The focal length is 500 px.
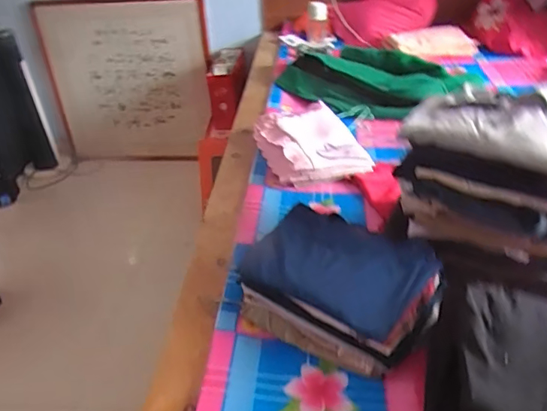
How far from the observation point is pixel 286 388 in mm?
777

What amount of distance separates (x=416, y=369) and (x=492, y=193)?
12.23 inches

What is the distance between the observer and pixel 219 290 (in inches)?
36.37

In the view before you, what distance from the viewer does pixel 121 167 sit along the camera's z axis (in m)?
2.509

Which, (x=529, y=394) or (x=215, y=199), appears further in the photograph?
(x=215, y=199)

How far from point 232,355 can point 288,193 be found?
0.510 metres

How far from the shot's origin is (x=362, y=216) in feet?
3.870

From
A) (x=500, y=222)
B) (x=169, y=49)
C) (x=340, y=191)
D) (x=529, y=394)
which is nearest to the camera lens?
(x=529, y=394)

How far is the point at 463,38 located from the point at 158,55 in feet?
4.203

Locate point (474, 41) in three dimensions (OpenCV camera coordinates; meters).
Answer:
(0.746, -0.610, 1.863)

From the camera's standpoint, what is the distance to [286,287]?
2.780ft

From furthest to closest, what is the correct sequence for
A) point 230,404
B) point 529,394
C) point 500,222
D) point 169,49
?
point 169,49 > point 500,222 > point 230,404 > point 529,394

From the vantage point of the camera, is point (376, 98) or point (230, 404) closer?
point (230, 404)

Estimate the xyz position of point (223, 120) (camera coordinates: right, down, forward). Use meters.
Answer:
(-0.244, -0.413, 2.447)

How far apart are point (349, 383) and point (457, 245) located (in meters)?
0.323

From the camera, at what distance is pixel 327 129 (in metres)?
1.370

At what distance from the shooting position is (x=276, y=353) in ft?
2.697

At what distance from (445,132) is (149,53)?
1.891m

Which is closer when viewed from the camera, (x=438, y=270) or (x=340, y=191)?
(x=438, y=270)

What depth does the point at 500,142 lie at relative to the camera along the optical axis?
2.541ft

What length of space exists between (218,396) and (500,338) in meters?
0.414

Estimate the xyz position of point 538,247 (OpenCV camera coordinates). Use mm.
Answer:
(432, 68, 818)

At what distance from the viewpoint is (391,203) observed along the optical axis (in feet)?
3.880
